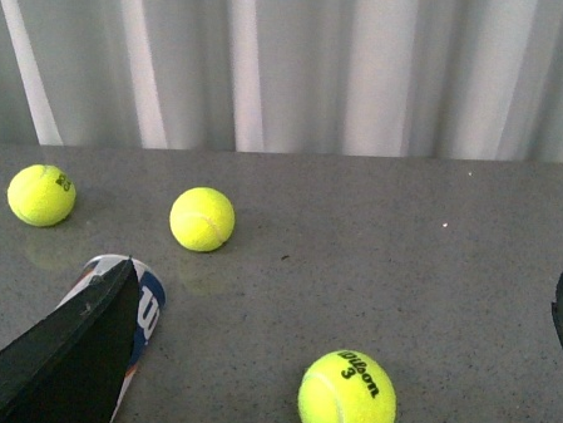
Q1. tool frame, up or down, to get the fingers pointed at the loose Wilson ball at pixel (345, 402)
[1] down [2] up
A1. [1] down

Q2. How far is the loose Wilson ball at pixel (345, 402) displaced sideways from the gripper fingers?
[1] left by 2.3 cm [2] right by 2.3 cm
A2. [2] right by 2.3 cm

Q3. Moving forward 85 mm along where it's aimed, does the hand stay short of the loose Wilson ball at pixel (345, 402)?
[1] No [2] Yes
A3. [2] Yes

